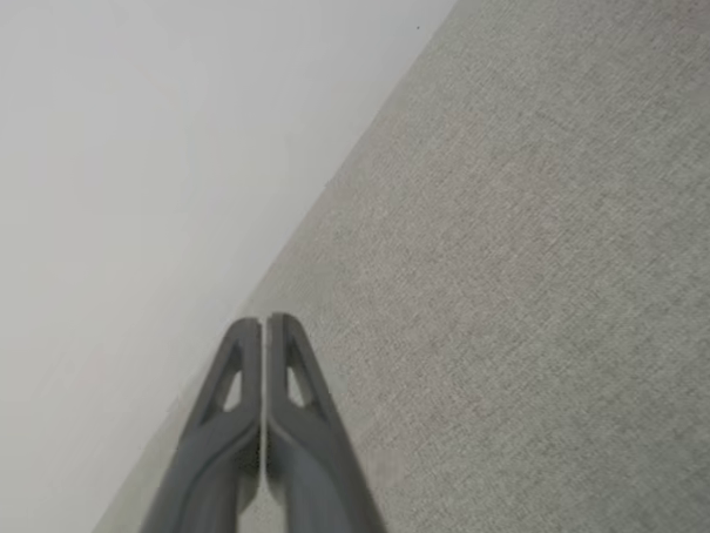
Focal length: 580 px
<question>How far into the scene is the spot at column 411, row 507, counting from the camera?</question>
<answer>23.0 centimeters</answer>
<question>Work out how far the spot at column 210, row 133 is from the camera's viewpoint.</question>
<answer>59.0 centimeters</answer>
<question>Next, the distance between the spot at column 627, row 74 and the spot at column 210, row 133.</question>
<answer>44.2 centimeters</answer>
